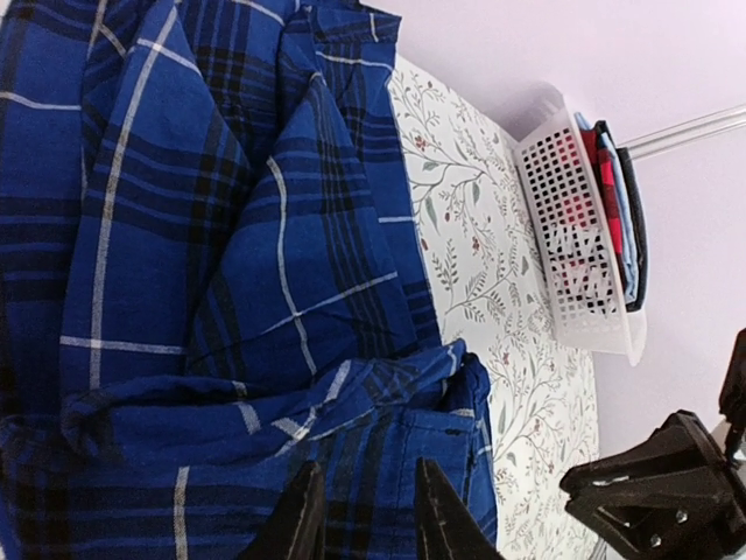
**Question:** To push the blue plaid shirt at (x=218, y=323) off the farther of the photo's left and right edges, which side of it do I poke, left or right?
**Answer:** Left.

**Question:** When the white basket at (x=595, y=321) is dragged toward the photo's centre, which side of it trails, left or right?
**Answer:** Right.

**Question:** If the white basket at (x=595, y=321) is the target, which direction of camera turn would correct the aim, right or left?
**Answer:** Right.

